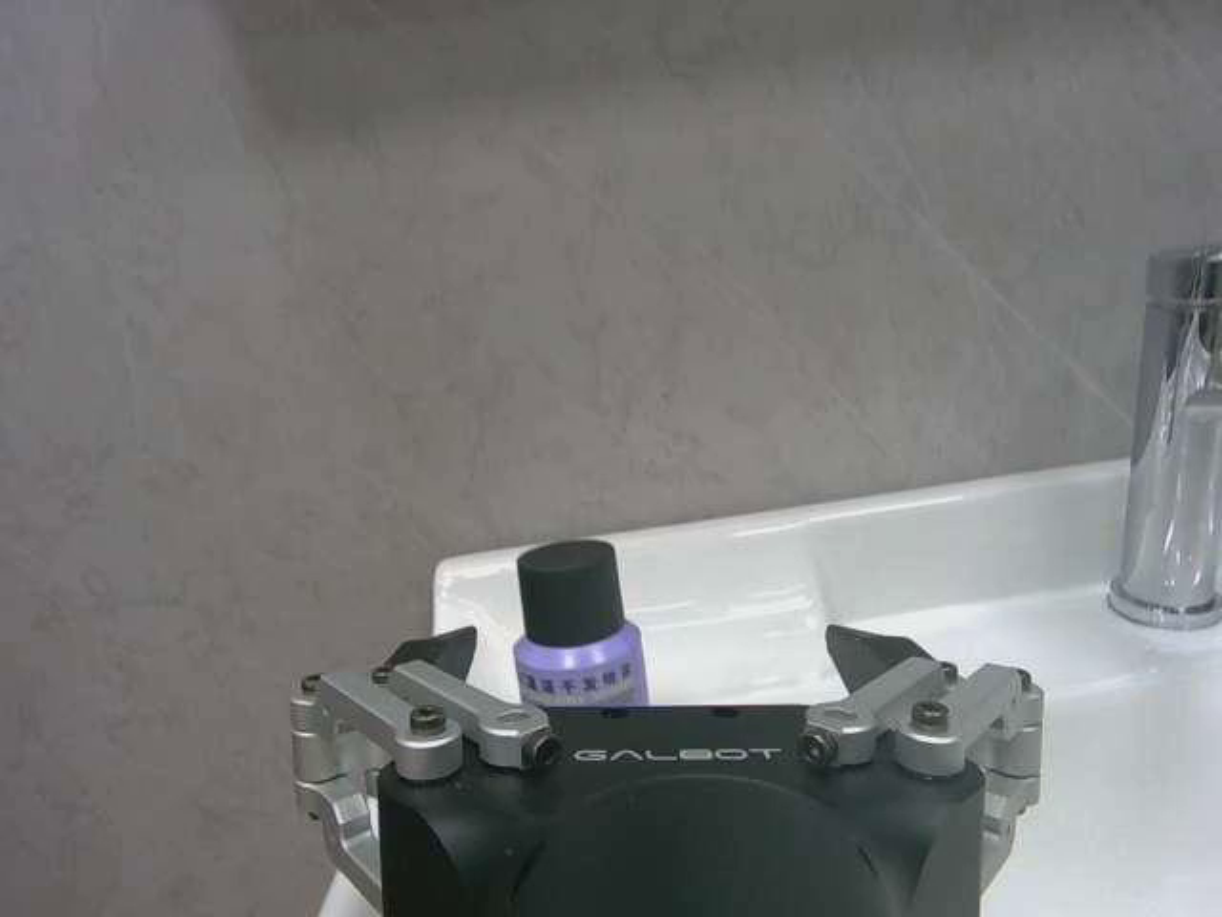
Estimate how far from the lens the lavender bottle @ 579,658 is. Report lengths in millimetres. 234
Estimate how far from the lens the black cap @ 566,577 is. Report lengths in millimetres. 235
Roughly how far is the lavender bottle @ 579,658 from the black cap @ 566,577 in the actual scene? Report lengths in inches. 1.0
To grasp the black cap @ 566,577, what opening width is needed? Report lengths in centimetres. 3.2
